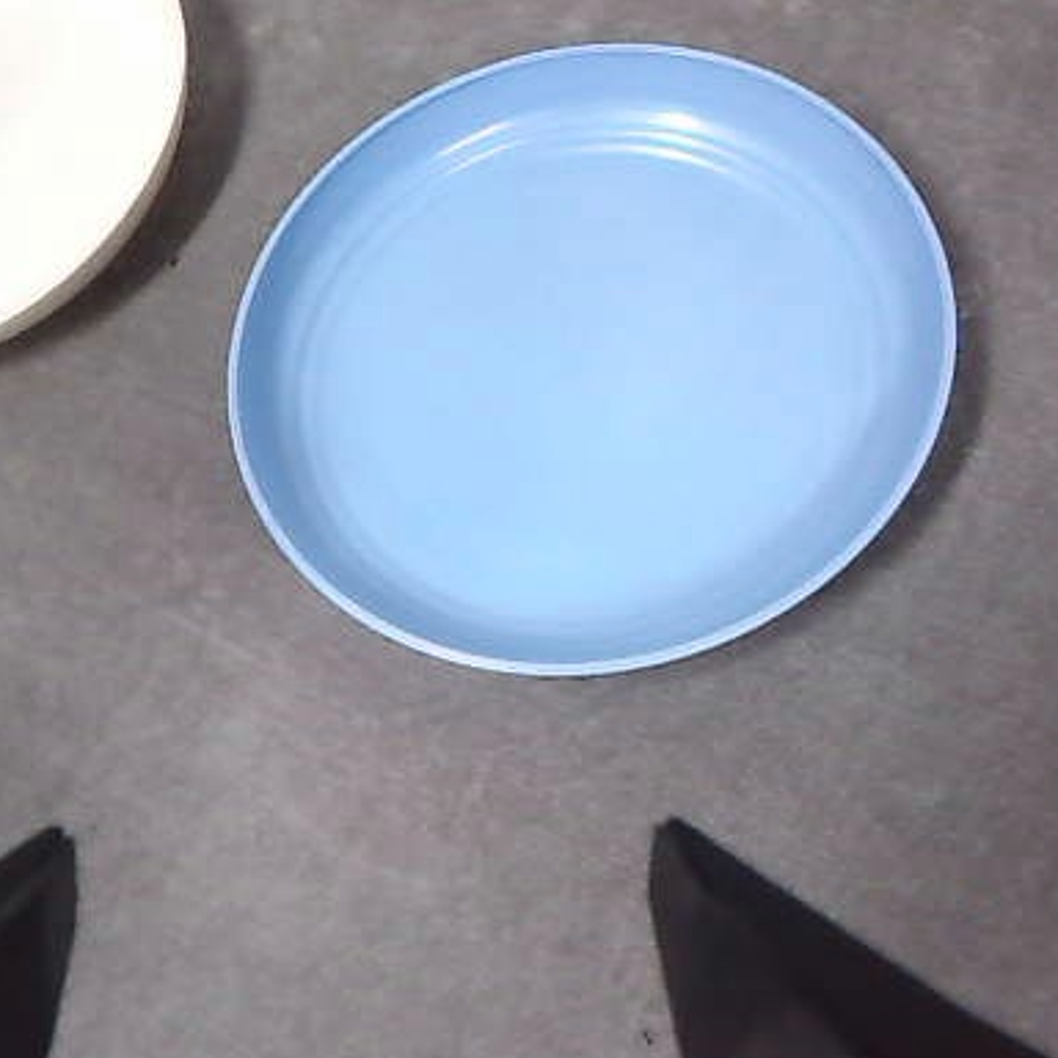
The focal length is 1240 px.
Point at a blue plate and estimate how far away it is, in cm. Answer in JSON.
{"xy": [593, 351], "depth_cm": 36.9}
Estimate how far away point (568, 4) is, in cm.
42.5
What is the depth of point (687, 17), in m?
0.411
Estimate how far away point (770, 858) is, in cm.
31.2
